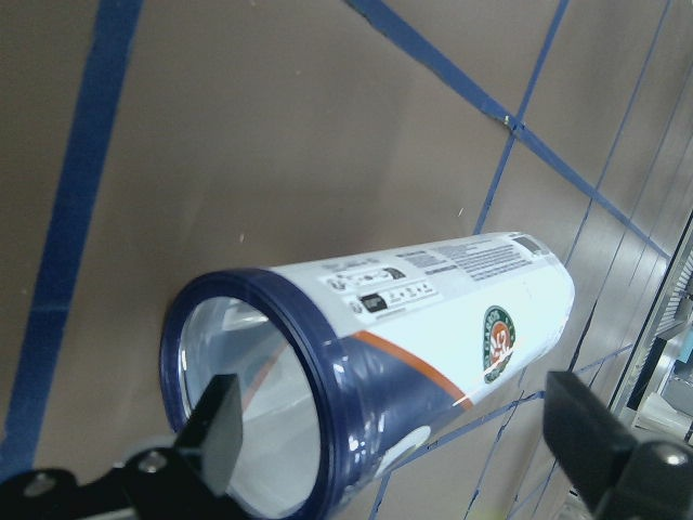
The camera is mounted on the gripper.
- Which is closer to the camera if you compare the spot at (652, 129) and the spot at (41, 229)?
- the spot at (41, 229)
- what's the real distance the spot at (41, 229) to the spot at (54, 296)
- approx. 1.9 cm
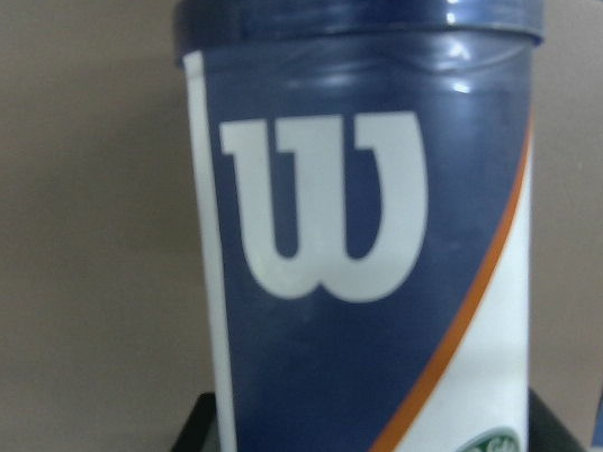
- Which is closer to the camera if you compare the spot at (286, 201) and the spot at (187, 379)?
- the spot at (286, 201)
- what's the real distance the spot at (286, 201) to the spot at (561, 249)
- approx. 14.7 cm
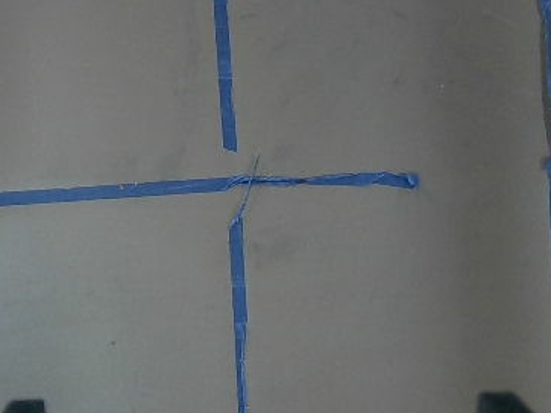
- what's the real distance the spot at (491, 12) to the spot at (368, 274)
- approx. 21.1 cm
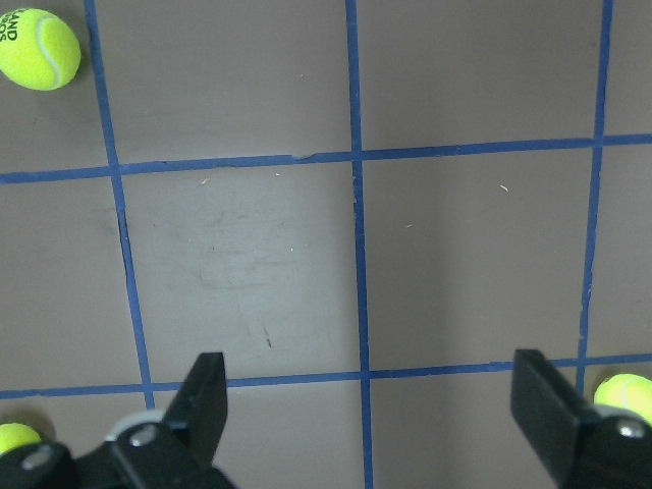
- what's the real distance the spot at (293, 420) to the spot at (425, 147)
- approx. 33.0 cm
